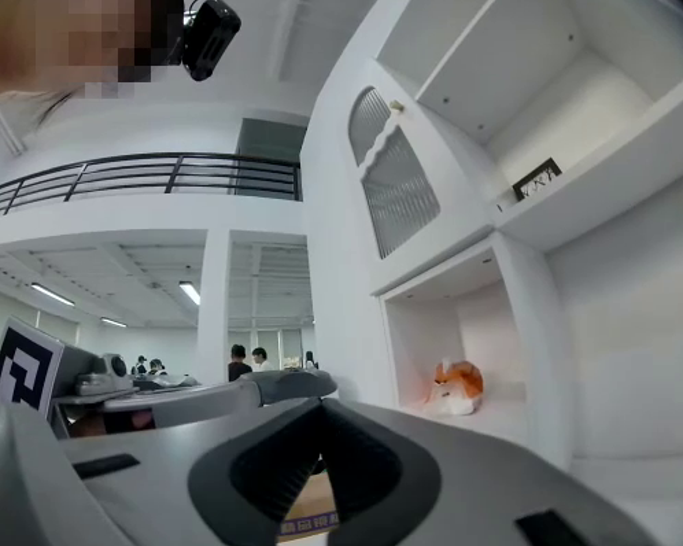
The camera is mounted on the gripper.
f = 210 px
The estimated depth of the spot at (383, 261) from the camera is 0.4 m.
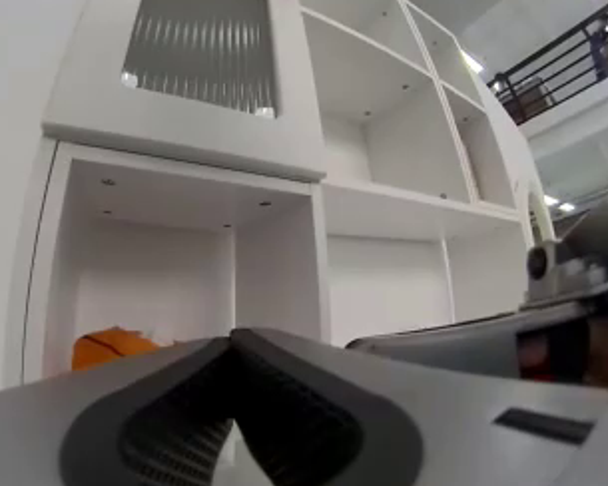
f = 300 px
The estimated depth of the spot at (463, 281) from the camera is 0.9 m.
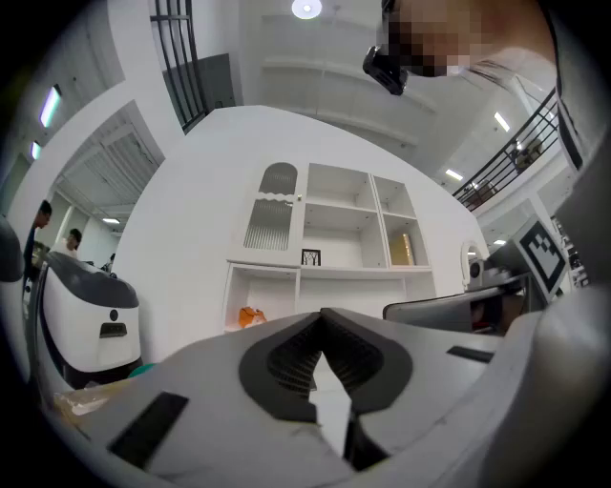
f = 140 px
The estimated depth of the spot at (184, 205) from the camera is 0.8 m.
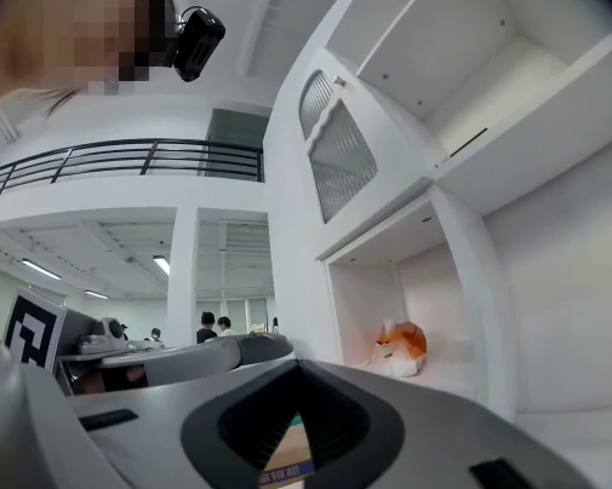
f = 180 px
The estimated depth of the spot at (343, 125) from the camera is 0.3 m.
